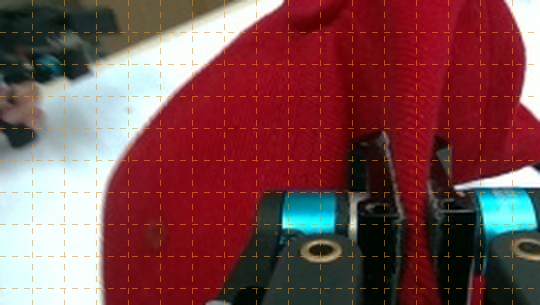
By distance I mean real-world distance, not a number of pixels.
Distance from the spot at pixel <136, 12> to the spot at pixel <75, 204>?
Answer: 1681mm
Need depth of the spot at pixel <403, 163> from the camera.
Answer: 90mm
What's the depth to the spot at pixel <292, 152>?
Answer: 144mm
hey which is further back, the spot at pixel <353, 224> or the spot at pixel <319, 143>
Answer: the spot at pixel <319, 143>
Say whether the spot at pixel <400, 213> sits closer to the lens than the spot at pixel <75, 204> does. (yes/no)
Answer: yes
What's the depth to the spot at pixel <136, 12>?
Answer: 1928mm
